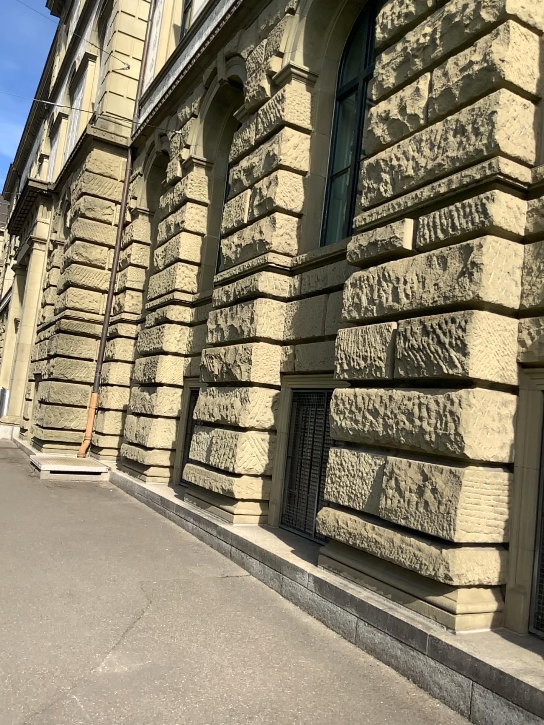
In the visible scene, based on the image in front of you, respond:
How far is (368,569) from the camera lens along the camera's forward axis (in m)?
4.54

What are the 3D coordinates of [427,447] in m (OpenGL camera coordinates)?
(1.06, -0.63, -4.07)

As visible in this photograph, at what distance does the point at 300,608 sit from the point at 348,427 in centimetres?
144

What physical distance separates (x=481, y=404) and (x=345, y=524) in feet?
5.14

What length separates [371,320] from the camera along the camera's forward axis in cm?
482

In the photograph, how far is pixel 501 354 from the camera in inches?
155

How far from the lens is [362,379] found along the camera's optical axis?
4805mm

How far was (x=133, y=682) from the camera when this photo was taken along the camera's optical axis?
329cm

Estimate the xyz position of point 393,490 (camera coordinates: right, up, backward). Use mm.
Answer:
(872, -960, -4277)

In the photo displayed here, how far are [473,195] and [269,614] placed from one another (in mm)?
3354

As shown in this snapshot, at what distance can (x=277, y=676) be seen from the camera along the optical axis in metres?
3.52

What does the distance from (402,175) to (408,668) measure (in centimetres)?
359

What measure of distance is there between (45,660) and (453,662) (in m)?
2.29

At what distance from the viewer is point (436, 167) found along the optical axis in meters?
4.55

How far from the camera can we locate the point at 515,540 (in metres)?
3.83

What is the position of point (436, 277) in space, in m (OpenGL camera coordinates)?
(1.18, 0.55, -4.29)

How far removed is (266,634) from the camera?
4.09 m
